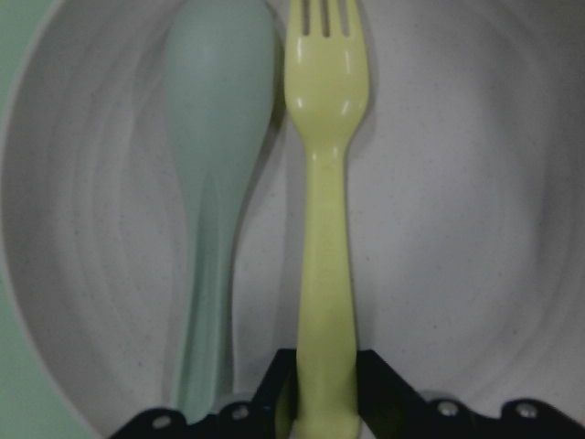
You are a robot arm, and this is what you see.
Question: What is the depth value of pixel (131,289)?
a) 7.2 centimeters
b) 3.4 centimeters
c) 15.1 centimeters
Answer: c

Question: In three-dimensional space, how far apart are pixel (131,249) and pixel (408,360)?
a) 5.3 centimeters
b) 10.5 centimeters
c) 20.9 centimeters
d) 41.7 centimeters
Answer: b

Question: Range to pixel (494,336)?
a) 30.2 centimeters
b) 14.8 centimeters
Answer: b

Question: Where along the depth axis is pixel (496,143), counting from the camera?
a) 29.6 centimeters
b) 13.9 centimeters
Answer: b

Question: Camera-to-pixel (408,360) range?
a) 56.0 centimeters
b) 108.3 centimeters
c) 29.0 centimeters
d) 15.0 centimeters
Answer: d

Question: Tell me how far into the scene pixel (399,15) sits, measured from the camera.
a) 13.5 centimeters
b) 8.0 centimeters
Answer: a

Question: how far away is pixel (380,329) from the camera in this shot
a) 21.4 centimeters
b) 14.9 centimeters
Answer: b

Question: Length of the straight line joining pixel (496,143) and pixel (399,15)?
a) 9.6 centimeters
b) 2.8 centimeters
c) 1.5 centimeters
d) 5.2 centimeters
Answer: d

